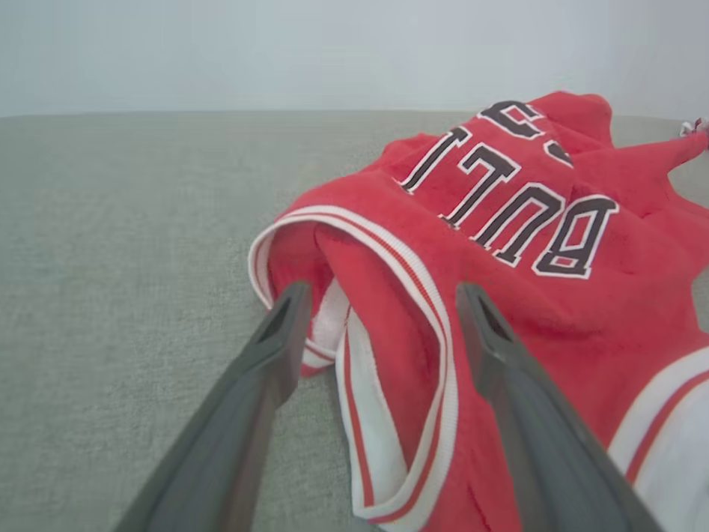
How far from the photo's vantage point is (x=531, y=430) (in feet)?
0.211

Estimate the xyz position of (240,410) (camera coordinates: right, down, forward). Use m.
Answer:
(-0.022, 0.028, 0.068)

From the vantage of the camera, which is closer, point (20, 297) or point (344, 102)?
point (20, 297)

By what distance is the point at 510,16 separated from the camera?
1.784 ft

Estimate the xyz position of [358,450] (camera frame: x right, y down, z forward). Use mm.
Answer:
(1, 66, 126)

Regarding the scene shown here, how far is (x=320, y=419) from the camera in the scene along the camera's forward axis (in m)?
0.143

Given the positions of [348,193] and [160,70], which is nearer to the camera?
[348,193]

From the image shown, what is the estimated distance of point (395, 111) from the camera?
0.392 metres

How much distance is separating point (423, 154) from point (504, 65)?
507 mm

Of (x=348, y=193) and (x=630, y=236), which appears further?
(x=630, y=236)

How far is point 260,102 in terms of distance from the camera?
0.547m

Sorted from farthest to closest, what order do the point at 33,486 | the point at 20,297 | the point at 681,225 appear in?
1. the point at 681,225
2. the point at 20,297
3. the point at 33,486

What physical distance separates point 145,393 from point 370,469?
0.095 meters

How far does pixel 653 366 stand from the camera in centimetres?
14.9

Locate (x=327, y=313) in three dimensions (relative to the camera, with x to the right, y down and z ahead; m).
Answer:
(-0.011, 0.020, 0.151)

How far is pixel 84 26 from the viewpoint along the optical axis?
1.465ft

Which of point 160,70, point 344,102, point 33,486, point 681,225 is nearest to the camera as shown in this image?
point 33,486

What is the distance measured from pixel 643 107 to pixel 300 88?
673 millimetres

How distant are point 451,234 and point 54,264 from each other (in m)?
0.198

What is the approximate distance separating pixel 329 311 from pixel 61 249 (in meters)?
0.153

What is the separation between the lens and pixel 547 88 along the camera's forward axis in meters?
0.623

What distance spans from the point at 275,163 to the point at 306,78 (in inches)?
13.18

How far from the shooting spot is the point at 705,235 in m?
0.227
